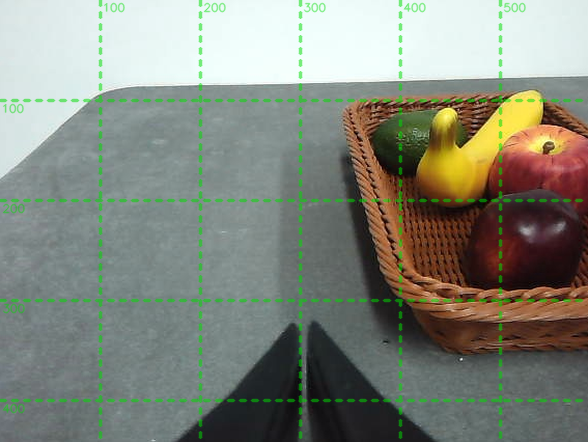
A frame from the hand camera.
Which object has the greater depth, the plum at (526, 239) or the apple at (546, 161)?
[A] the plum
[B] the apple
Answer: [B]
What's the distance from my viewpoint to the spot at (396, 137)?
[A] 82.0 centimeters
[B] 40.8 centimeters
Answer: [B]
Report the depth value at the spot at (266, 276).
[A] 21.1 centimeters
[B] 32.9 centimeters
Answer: [B]
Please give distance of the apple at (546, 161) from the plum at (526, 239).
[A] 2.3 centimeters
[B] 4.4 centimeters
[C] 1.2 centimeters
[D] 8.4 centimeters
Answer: [D]
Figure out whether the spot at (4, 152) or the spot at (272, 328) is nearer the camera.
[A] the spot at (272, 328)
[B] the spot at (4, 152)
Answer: [A]
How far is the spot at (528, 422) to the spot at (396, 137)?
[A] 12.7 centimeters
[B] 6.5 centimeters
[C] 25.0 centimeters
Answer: [C]
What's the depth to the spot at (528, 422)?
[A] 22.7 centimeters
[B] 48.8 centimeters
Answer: [A]
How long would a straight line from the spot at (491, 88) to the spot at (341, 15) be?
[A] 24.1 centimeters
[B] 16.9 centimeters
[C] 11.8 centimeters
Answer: [A]
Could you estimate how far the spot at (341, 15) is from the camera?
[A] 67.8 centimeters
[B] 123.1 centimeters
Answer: [A]
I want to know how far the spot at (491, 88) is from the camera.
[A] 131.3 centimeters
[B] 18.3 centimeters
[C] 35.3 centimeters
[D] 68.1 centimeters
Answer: [D]
